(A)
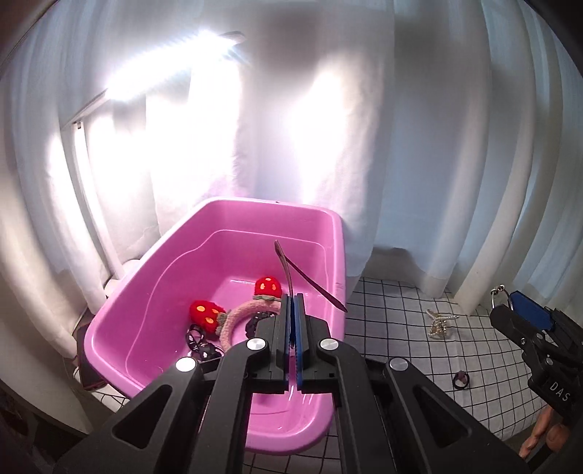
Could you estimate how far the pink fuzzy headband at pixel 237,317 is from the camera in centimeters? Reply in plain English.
The pink fuzzy headband at pixel 237,317 is at a depth of 37.6 centimetres.
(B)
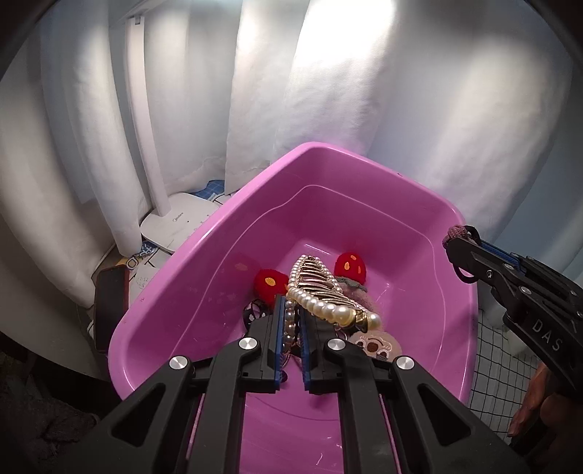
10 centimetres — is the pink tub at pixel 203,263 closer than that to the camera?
No.
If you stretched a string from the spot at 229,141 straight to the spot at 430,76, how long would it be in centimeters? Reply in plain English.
The real-world distance between the spot at 229,141 and the spot at 430,76 is approximately 34.2 centimetres.
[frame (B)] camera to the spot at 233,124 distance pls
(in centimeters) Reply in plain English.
Along the camera's viewing axis, the spot at 233,124 is 32.7 centimetres out.
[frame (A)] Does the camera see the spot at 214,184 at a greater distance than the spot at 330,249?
Yes.
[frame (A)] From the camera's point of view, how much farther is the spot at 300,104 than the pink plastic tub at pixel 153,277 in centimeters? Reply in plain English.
Relative to the camera, the spot at 300,104 is deeper than the pink plastic tub at pixel 153,277 by 7.8 centimetres.
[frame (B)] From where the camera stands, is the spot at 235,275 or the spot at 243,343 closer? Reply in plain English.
The nearer to the camera, of the spot at 235,275 and the spot at 243,343, is the spot at 243,343.
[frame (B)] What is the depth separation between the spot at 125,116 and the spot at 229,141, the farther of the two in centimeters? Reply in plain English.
The spot at 229,141 is more remote from the camera than the spot at 125,116 by 12.5 centimetres.
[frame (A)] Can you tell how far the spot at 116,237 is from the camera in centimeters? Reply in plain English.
The z-distance from the camera to the spot at 116,237 is 40.0 centimetres.
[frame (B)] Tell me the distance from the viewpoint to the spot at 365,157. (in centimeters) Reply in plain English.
Seen from the camera, the spot at 365,157 lies at a depth of 29.2 centimetres.
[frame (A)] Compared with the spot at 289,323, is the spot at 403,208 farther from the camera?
Yes.
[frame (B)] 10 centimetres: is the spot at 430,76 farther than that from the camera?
Yes.
